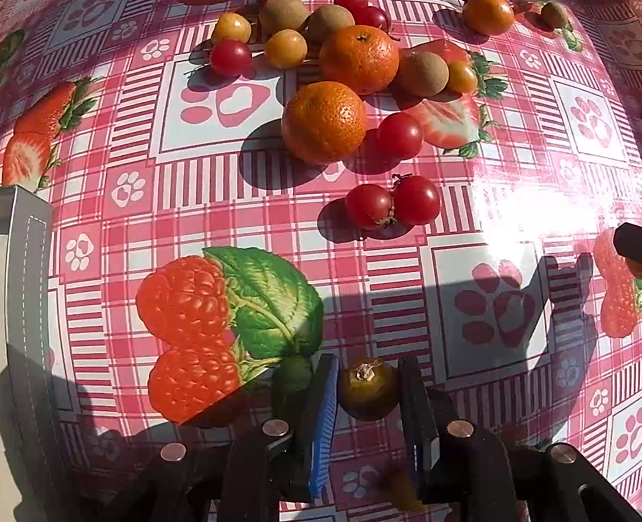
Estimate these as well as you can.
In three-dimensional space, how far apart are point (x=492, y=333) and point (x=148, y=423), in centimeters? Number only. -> 17.3
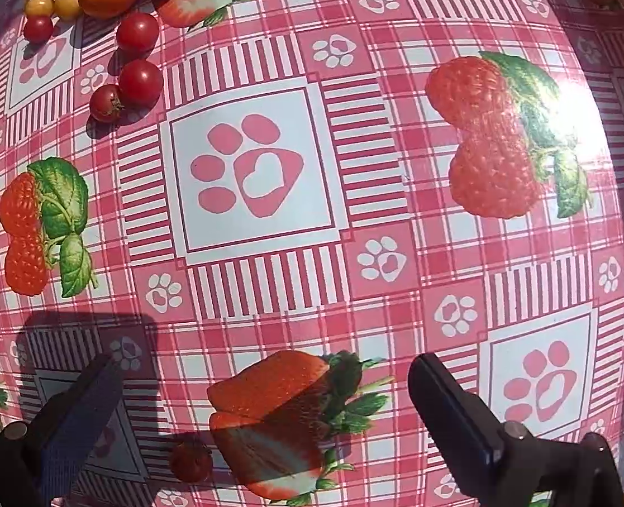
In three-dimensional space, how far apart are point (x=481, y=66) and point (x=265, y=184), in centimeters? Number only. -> 13.5
